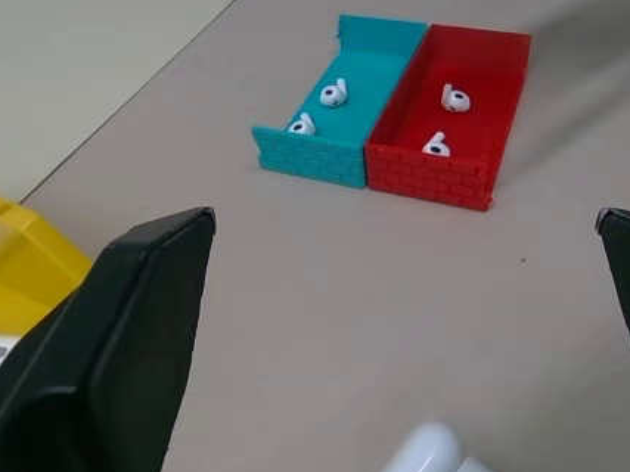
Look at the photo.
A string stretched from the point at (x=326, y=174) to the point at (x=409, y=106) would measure 81 mm.
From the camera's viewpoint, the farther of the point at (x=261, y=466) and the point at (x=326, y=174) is the point at (x=326, y=174).
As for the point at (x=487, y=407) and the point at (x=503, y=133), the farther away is the point at (x=503, y=133).
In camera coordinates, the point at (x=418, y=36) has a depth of 394 mm.
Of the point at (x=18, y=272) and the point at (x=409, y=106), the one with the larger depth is the point at (x=409, y=106).
